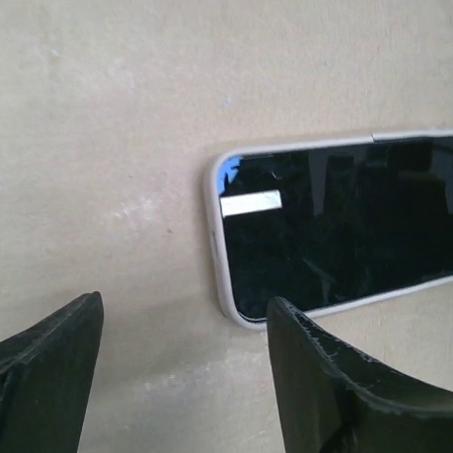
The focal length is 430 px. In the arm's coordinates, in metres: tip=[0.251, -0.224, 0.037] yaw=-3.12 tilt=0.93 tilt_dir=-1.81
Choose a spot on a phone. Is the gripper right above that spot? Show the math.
Phone: pixel (348, 219)
Going straight down, the gripper lands at: (163, 297)
Error right in the picture ~ 0.084 m
Error up in the picture ~ 0.033 m
Picture right, in the arm's axes = (cos(yaw), sin(yaw)) = (cos(-3.12), sin(-3.12)) = (-1.000, -0.022)
Picture up, in the arm's axes = (-sin(yaw), cos(yaw)) = (0.022, -1.000)
Move = error right * picture right + error up * picture up = 0.084 * (-1.000, -0.022) + 0.033 * (0.022, -1.000) = (-0.083, -0.035) m
New position = tip + move = (0.251, -0.224) + (-0.083, -0.035) = (0.168, -0.259) m
Distance to move = sqrt((-0.083)**2 + (-0.035)**2) = 0.090 m
Lined up (within 0.02 m)? 0.090 >= 0.02, so no
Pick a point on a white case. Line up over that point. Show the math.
White case: pixel (418, 133)
Going straight down, the gripper lands at: (163, 297)
Error right in the picture ~ 0.126 m
Error up in the picture ~ 0.077 m
Picture right, in the arm's axes = (cos(yaw), sin(yaw)) = (cos(-3.12), sin(-3.12)) = (-1.000, -0.022)
Picture up, in the arm's axes = (-sin(yaw), cos(yaw)) = (0.022, -1.000)
Move = error right * picture right + error up * picture up = 0.126 * (-1.000, -0.022) + 0.077 * (0.022, -1.000) = (-0.124, -0.080) m
New position = tip + move = (0.251, -0.224) + (-0.124, -0.080) = (0.127, -0.304) m
Distance to move = sqrt((-0.124)**2 + (-0.080)**2) = 0.148 m
Lined up already (within 0.02 m)? 0.148 >= 0.02, so no
